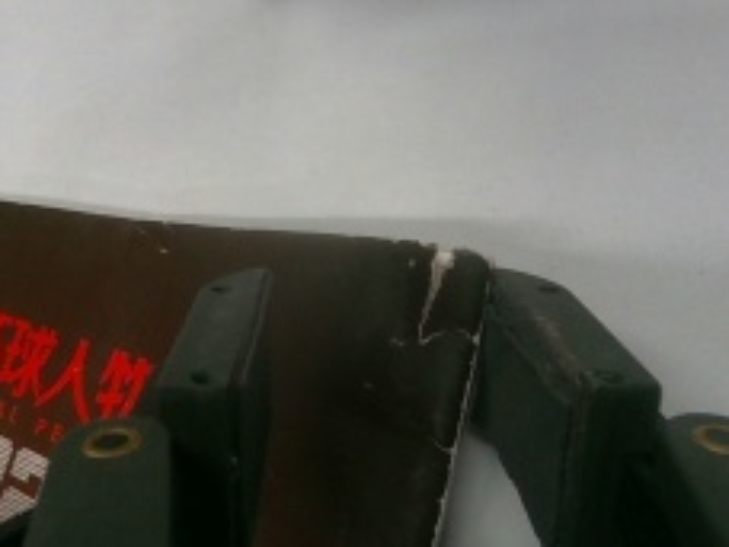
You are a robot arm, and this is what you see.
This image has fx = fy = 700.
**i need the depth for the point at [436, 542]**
9 cm

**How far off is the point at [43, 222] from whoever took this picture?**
18 cm

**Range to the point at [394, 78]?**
15 cm

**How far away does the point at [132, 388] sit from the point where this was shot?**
14 cm

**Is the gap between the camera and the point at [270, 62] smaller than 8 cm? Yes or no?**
no

